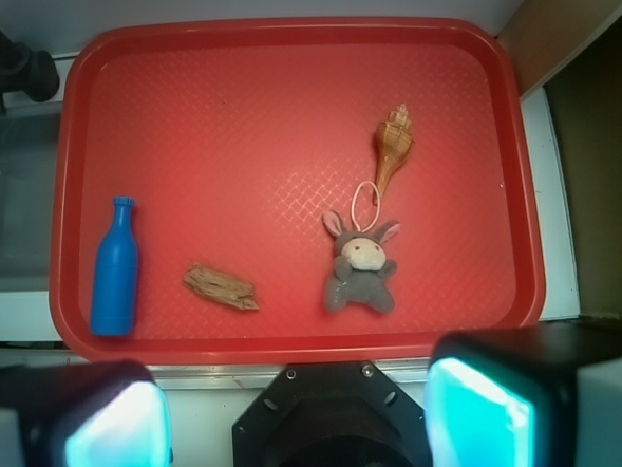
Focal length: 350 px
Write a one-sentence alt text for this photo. A few small objects, including a plush animal and a bottle, lie spread out on a tray seen from above.
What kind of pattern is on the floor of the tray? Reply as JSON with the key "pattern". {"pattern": "crisscross diamond texture"}
Let me know the depth of the surface at (256, 337). (in cm) Reply in plain English. Close to 29.4 centimetres.
How much is the distance from the blue bottle at pixel (117, 269) to the plush mouse at pixel (360, 272) (cm)? Reply in plain English. I'd say 19.5 centimetres.
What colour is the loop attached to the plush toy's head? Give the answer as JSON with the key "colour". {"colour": "pale pinkish white"}
How do the blue bottle at pixel (117, 269) and the red tray at pixel (297, 112) compare, which is closer to the camera? Reply in plain English. The blue bottle is closer.
Kindly provide the distance between the shell at pixel (394, 143) and the red tray at pixel (297, 112). (in cm) Reply in plain English. About 9.3 centimetres.
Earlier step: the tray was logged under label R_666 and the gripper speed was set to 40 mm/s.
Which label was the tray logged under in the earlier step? Label R_666
